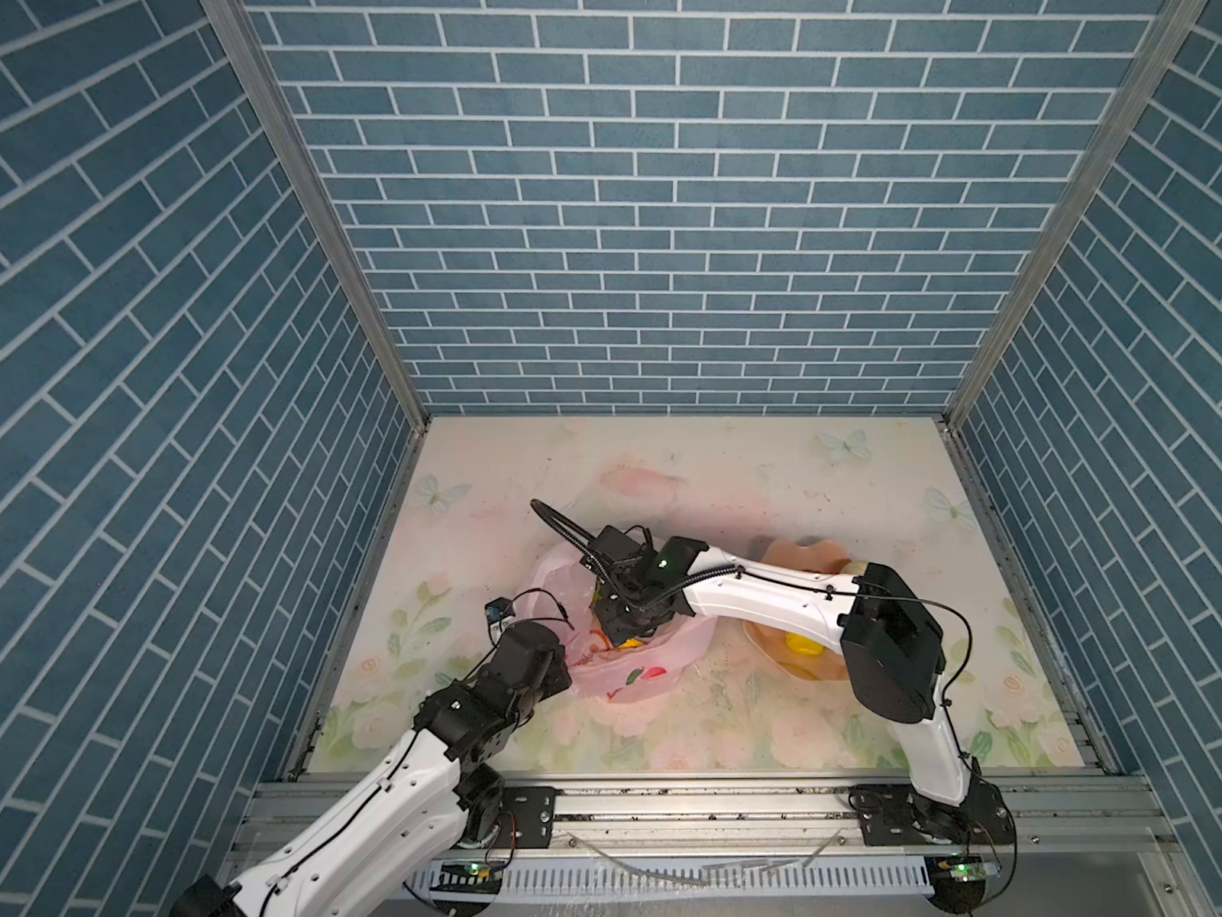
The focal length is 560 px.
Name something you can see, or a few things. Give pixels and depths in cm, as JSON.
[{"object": "aluminium base rail", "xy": [613, 842], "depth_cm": 74.2}]
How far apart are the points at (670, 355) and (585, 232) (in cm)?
29.6
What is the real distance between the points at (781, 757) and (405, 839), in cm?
49.3
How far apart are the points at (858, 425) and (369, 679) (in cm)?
104.5
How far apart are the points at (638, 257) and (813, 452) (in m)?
0.531
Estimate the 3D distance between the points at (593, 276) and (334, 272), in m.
0.441
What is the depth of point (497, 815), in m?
0.687
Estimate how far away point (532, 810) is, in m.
0.751
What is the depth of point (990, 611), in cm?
95.3
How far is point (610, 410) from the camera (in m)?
1.271
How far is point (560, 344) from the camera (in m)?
1.121
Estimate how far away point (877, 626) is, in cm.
56.5
